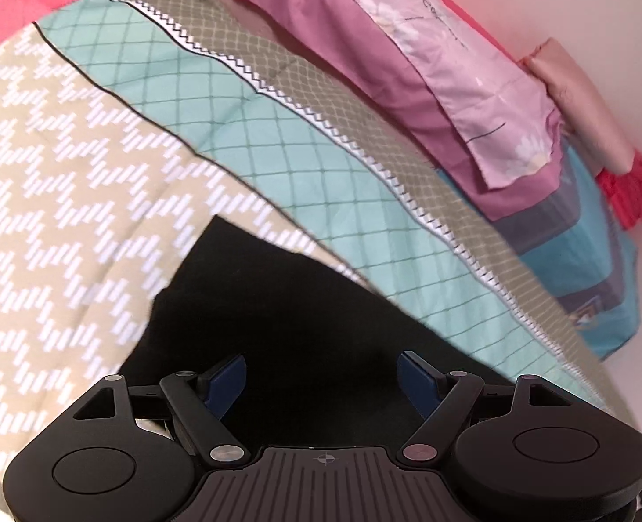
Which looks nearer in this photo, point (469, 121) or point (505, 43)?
point (469, 121)

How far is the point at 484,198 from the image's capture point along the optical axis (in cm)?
73.2

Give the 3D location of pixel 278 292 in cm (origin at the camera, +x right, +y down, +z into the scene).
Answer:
(-2.8, 2.0, 20.9)

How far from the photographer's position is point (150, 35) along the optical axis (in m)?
0.210

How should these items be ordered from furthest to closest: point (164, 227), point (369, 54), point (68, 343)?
1. point (369, 54)
2. point (164, 227)
3. point (68, 343)

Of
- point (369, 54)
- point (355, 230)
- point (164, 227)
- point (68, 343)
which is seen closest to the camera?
point (68, 343)

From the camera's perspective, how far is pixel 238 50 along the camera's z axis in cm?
24.9

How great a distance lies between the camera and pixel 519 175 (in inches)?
25.19

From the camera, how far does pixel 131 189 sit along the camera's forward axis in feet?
0.614

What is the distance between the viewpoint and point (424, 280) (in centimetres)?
27.9

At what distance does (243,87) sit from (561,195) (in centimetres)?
76.0

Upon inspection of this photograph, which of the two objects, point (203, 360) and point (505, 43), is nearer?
point (203, 360)

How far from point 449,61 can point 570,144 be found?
573 mm

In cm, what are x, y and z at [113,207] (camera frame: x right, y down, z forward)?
(-13.4, -3.6, 18.0)

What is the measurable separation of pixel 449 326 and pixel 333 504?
263 mm

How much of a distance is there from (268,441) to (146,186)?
18.2 centimetres

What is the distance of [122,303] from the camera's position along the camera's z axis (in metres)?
0.173

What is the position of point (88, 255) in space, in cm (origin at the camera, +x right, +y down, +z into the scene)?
(-14.5, -0.5, 16.7)

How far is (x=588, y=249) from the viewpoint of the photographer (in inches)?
26.60

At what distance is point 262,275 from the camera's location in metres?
0.208

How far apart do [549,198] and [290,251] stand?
72.2 centimetres

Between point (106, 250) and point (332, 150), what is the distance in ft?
0.607
